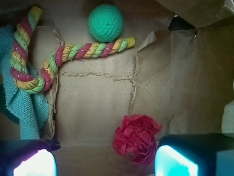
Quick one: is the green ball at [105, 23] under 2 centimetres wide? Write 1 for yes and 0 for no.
0

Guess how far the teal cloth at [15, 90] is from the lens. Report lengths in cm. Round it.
15

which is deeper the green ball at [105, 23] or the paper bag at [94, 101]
paper bag

